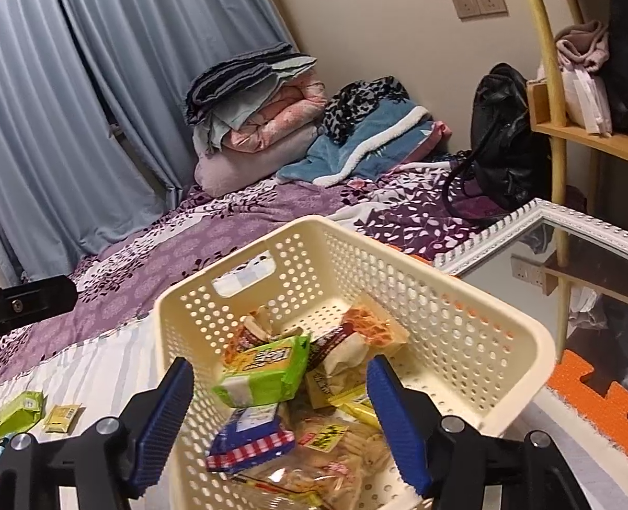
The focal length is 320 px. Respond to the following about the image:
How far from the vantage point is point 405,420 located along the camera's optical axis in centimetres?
8.1

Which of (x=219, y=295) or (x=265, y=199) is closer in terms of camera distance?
(x=219, y=295)

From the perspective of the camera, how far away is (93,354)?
478 millimetres

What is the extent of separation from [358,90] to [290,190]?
44.6 centimetres

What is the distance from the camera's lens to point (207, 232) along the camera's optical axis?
39.90 inches

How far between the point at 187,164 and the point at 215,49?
0.631 meters

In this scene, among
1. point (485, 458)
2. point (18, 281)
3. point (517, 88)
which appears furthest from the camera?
point (18, 281)

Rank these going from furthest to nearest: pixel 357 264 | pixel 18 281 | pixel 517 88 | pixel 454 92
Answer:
pixel 18 281 → pixel 454 92 → pixel 517 88 → pixel 357 264

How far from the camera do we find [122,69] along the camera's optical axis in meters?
1.108

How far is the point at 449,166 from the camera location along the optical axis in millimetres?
860

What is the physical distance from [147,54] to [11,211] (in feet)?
3.362

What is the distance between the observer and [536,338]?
123mm

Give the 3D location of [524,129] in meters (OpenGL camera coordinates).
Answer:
(0.406, 0.242, -0.483)

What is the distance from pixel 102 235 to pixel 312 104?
113.6 cm

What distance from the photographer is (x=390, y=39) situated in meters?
0.933

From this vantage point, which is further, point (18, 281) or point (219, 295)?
point (18, 281)

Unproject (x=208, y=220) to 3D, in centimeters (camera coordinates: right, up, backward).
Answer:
(-37.4, 12.6, -110.4)

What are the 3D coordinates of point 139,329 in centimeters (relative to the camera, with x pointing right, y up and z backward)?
(-31.0, -13.2, -50.2)

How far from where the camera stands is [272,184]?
1.209 m

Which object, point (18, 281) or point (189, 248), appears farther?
point (18, 281)

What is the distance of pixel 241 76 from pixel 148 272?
2.552 ft

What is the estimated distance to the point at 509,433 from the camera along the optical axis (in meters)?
0.170

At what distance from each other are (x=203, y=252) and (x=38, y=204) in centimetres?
101.1
